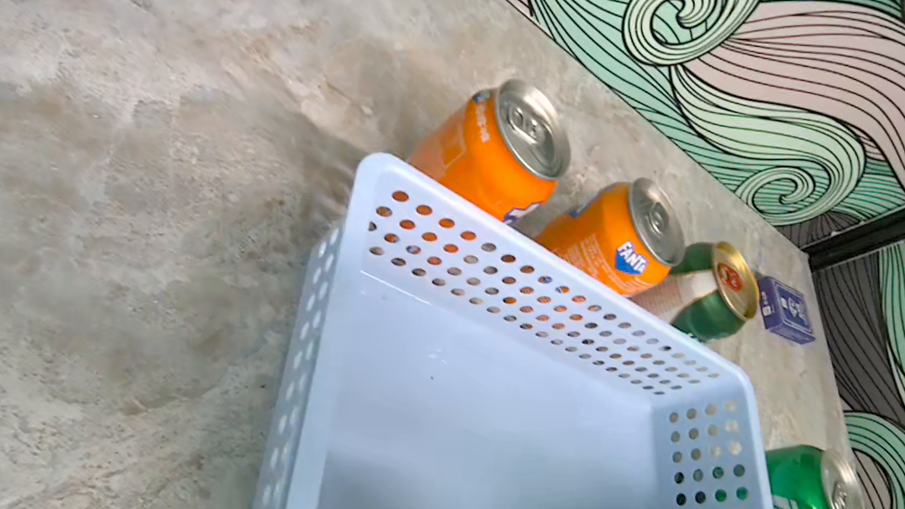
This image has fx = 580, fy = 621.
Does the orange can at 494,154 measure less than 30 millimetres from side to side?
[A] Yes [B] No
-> [B]
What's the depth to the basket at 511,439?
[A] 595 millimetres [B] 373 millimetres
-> [B]
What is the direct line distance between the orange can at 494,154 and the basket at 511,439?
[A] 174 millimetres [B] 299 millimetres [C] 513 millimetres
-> [A]
